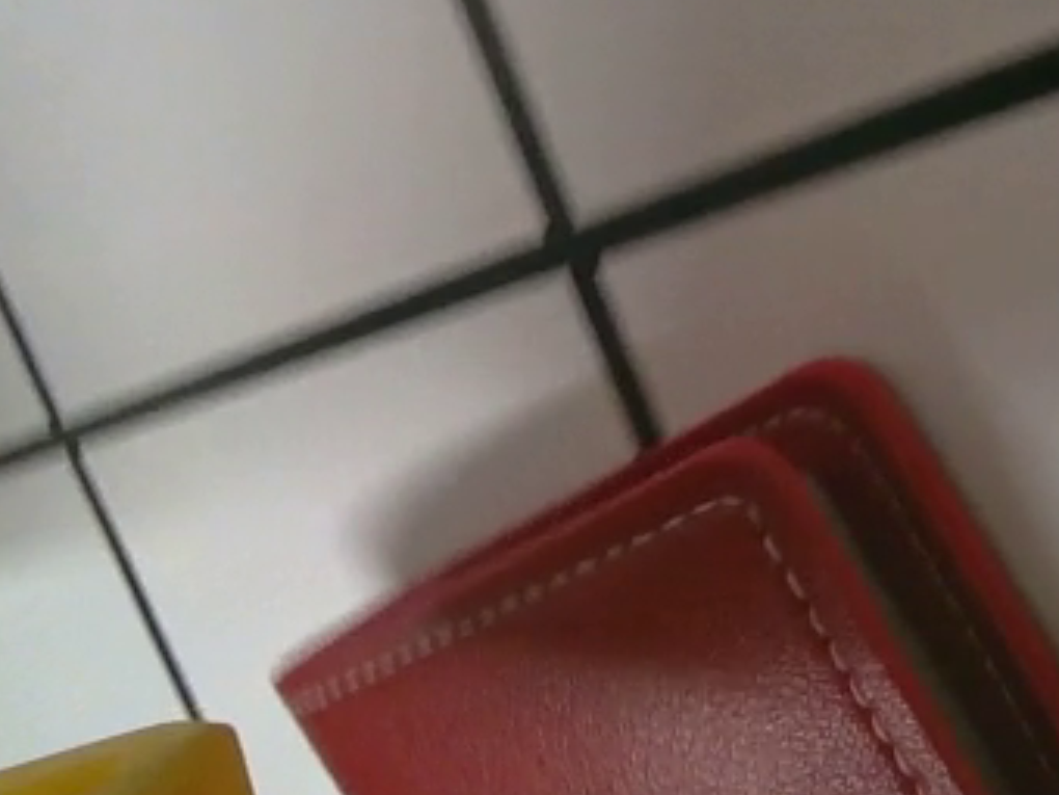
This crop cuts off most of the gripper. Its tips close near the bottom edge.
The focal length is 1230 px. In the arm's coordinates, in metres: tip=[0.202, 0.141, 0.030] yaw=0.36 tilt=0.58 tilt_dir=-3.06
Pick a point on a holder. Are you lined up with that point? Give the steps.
Holder: at (649, 784)
Going straight down, the gripper lands at: (749, 762)
Gap right in the image: about -0.008 m
Gap up in the image: about -0.005 m
Image right, in the arm's axes = (cos(yaw), sin(yaw)) = (cos(0.36), sin(0.36)) = (0.936, 0.352)
Image up, in the arm's axes = (-sin(yaw), cos(yaw)) = (-0.352, 0.936)
Move = gap right * image right + gap up * image up = -0.008 * (0.936, 0.352) + (-0.005) * (-0.352, 0.936) = (-0.006, -0.007) m
Target = tip + move = (0.202, 0.141) + (-0.006, -0.007) = (0.196, 0.134) m
Length of the move = sqrt((-0.006)^2 + (-0.007)^2) = 0.009 m
Lined up (within 0.02 m)? 0.009 < 0.02, so yes
